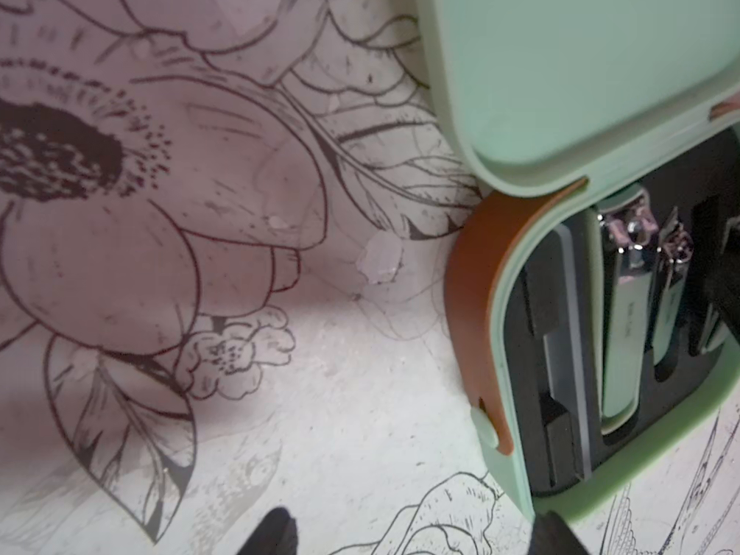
Who's farther from the camera here, the surface at [168, 73] or the surface at [194, 508]? Tell me briefly. The surface at [194, 508] is farther.
From where this photo was taken, how far away is the surface at [261, 354]? A rough figure will do. Tell me briefly. That's 113 mm.
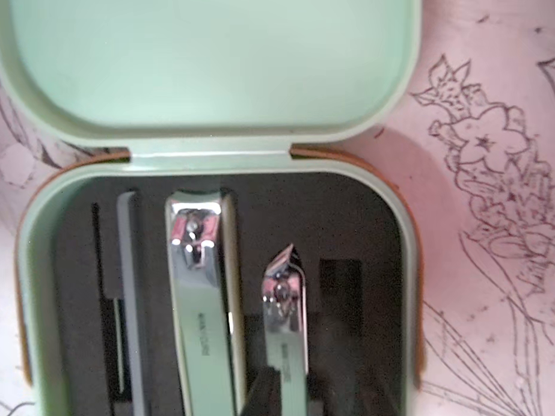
From where this photo was taken, how far away is the surface at [198, 47]? A rough figure will do. Tell me briefly. That's 106 mm.
